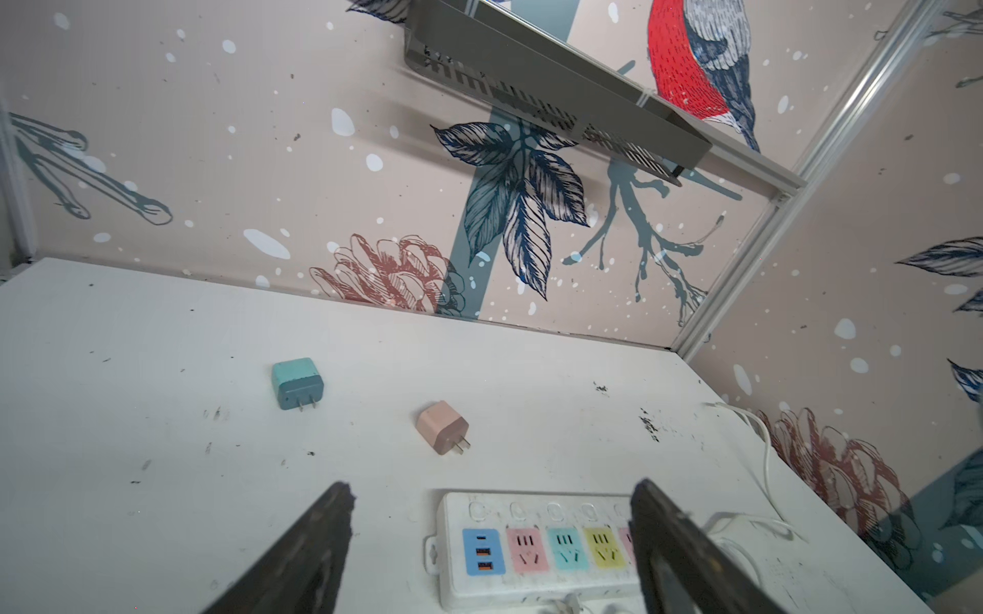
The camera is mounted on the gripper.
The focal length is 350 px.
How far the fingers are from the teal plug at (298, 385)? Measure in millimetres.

My estimate: 338 mm.

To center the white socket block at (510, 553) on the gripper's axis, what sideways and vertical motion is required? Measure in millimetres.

Shift 20 mm to the right and 230 mm down.

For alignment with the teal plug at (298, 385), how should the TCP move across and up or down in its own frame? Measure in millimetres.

The alignment correction needed for the teal plug at (298, 385) in gripper coordinates is 197 mm to the left and 151 mm down.

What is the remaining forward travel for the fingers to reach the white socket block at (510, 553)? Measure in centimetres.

11.3 cm.

